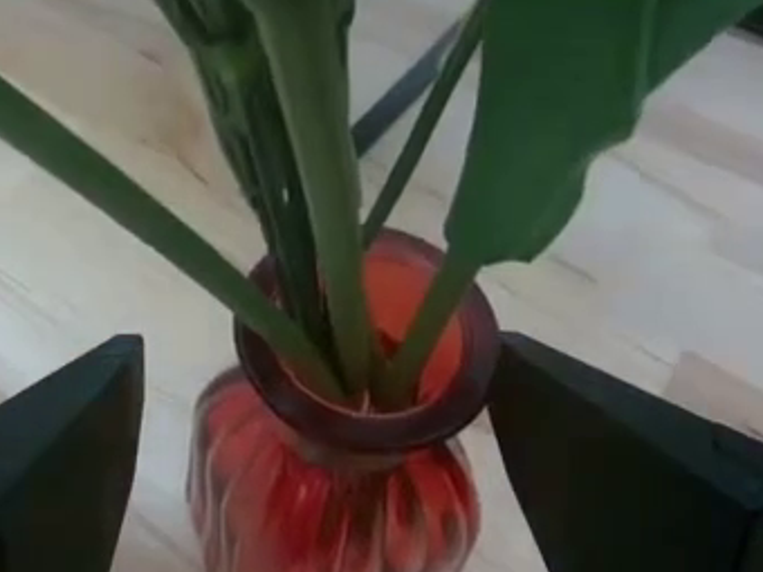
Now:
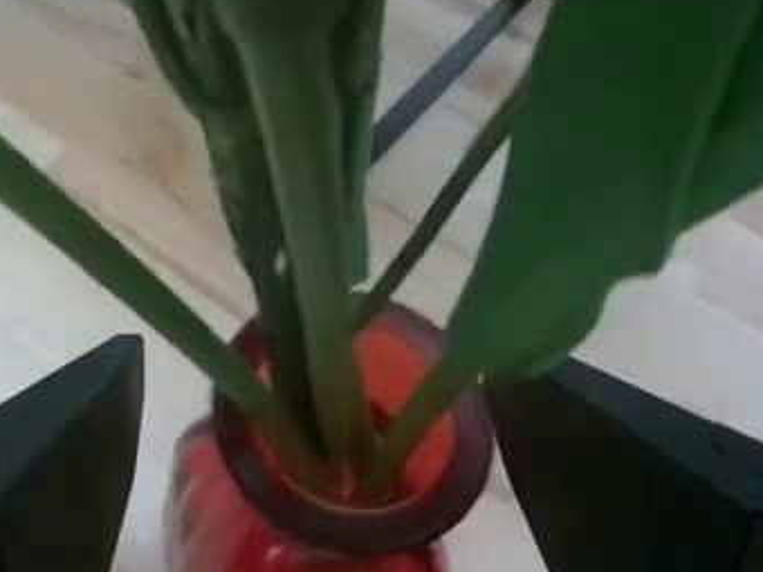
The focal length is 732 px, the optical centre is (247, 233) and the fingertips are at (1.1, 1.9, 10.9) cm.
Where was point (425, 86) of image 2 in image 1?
[409, 83]
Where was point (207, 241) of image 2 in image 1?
[224, 212]
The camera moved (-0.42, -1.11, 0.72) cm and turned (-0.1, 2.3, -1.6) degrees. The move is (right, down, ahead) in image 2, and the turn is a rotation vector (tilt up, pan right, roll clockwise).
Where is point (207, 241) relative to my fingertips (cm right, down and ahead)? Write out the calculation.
Match in image 1: (224, 212)
Lens distortion: small
With the camera's turn undone = (224, 212) rotated by (0.1, -2.3, 1.6) degrees = (195, 210)
Disparity in y = 210 - 241 = -31 px
Pixels from centre = 210 - 233 = -23 px
Depth = (focal length * move down - pixels from centre * move ahead) / disparity = (732 * (-1.11) - (-23) * 0.72) / (-31) = (-812.52 - (-16.56)) / (-31) = -795.96 / (-31) = 25.7 cm
Right of the camera = (x - centre x) * depth / focal length = (207 - 247) * 25.7 / 732 = -1.4 cm
Down from the camera = (y - centre y) * depth / focal length = (241 - 233) * 25.7 / 732 = 0.3 cm
Offset = (right, down, depth) - fingertips = (-1.4, 0.3, 25.7) - (1.1, 1.9, 10.9) = (-2.5, -1.6, 14.8) cm
Between the fingers? no
